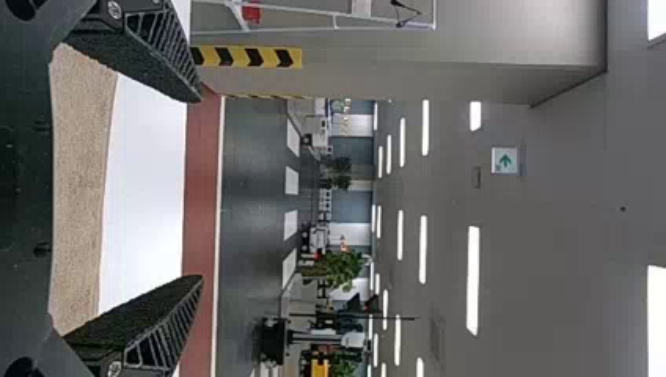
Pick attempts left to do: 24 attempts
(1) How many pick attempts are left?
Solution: 24 attempts
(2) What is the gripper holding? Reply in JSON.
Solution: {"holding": null}
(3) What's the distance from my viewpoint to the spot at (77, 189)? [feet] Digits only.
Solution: 1.1
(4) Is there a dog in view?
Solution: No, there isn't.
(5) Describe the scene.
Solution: The view is turned sideways and shows a large indoor space with a dark floor, rows of bright ceiling lights and some green plants. Two black, ridged gripper fingers are at one edge, near a white surface and a tan textured strip. A hanging sign with a green arrow and a yellow-and-black striped marking are also visible.
